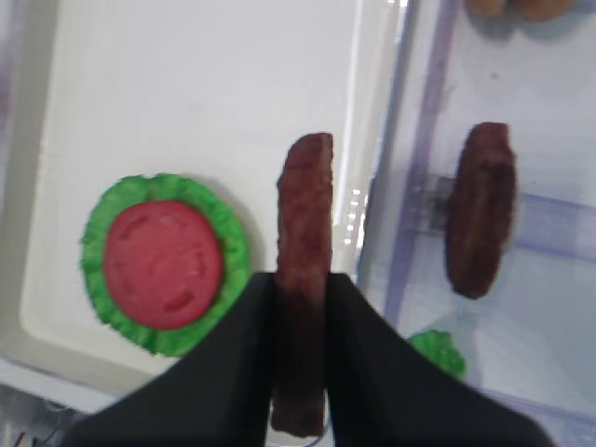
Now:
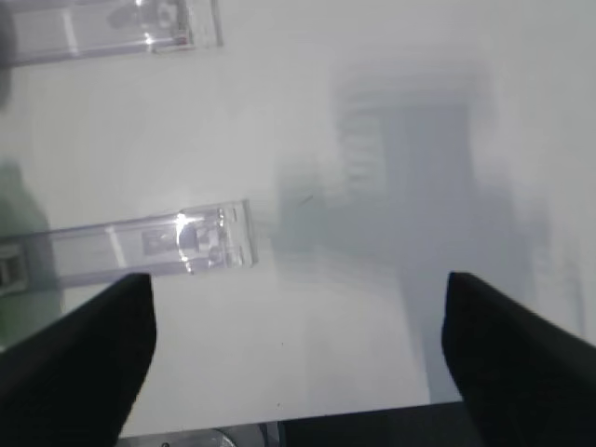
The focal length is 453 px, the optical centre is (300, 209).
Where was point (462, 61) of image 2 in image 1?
out of view
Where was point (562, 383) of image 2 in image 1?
on the gripper
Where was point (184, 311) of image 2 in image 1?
out of view
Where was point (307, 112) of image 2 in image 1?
out of view
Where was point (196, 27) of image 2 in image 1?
out of view
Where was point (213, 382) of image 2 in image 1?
out of view
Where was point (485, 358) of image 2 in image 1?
on the gripper
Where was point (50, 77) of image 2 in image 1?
[534, 268]
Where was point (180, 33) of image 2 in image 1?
out of view
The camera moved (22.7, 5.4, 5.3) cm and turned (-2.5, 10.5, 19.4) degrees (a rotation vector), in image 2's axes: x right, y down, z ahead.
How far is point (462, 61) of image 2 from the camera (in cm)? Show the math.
In image 1: out of view, so can't triangulate
Depth by eye ≈ 25.2 cm
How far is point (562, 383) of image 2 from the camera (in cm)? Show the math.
In image 1: it moves with the camera, so can't triangulate
Depth by eye ≈ 7.2 cm
